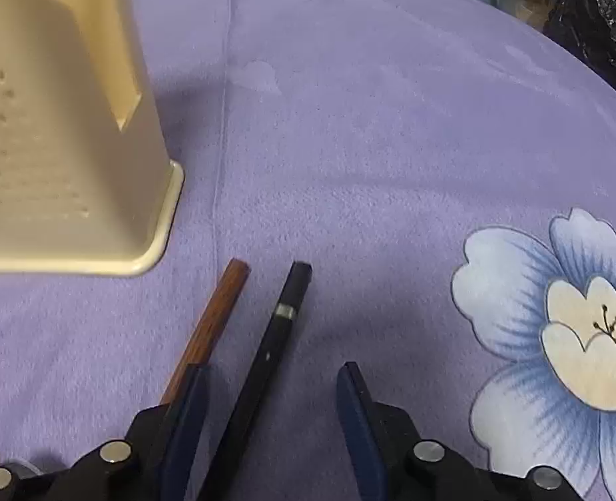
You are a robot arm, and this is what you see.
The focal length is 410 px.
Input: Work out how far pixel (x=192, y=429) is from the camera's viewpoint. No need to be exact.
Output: 4in
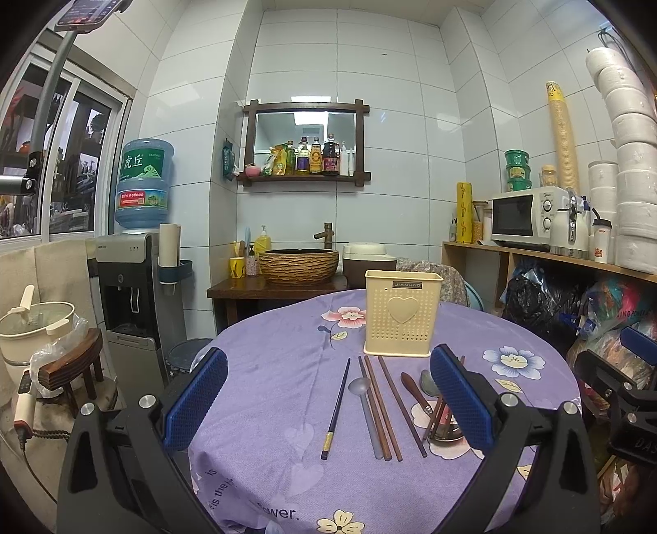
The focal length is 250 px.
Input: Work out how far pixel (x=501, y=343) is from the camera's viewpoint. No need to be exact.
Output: 18in
